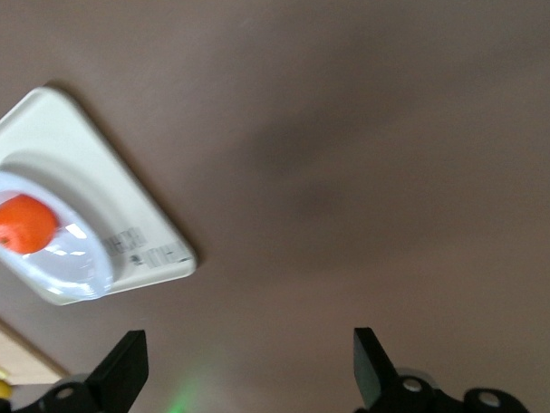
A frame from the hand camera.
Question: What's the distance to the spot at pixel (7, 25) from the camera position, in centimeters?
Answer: 33.0

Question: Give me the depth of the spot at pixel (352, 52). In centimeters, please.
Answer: 25.3

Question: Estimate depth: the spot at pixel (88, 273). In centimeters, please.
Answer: 54.3

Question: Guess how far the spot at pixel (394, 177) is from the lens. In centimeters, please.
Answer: 30.1

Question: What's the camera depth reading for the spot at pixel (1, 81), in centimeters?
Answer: 37.2

